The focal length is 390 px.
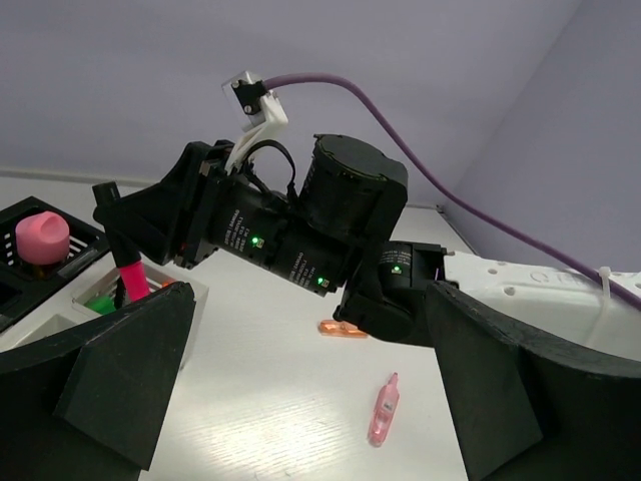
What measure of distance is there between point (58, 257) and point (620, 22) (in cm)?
101.3

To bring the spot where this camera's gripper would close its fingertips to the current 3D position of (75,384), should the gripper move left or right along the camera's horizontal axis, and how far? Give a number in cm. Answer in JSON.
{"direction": "left", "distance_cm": 4.6}

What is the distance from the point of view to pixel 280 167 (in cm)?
83.1

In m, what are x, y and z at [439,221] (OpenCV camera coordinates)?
(0.300, -0.063, 1.014)

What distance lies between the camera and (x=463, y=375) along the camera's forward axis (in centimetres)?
11.2

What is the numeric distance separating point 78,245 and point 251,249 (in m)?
0.225

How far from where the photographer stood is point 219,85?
0.667m

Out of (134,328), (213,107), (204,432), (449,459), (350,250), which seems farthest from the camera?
(213,107)

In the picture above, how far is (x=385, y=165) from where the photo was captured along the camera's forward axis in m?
0.264

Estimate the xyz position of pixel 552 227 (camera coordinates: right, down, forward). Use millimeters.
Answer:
(508, -40, 862)

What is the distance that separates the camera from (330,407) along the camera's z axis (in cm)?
50.4

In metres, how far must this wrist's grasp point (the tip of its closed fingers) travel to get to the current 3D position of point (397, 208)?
0.130

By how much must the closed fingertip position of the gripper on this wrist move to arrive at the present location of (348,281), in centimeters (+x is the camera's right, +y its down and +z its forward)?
(2.4, 1.0, 14.5)

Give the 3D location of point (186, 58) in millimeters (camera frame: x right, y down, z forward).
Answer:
(-217, -298, 618)

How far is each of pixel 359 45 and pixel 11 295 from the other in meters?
0.646

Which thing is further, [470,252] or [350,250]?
[470,252]

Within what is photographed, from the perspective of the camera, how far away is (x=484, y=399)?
0.097 m

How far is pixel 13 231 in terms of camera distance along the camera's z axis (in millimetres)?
381

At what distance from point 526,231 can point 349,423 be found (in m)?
0.660

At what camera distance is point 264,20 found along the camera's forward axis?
0.622 metres

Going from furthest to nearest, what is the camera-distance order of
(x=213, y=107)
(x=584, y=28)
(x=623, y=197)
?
(x=584, y=28)
(x=623, y=197)
(x=213, y=107)

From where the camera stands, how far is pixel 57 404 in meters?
0.076

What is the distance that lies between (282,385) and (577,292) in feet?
1.163

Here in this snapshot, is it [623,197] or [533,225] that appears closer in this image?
[623,197]

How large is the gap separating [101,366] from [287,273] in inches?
8.05

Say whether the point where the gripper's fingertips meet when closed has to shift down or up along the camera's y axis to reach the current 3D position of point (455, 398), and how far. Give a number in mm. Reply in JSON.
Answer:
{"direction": "down", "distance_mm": 31}

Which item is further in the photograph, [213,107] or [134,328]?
[213,107]
